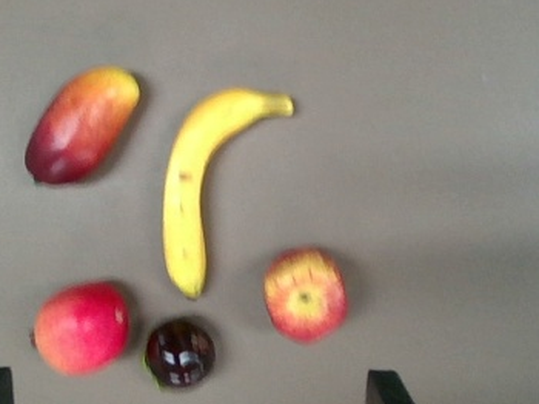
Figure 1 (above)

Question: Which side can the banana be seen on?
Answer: Left.

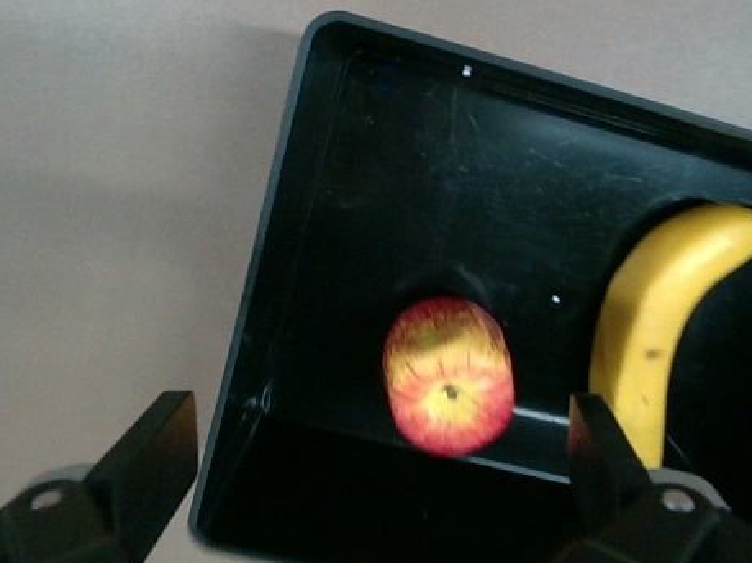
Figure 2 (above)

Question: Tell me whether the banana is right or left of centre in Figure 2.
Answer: Right.

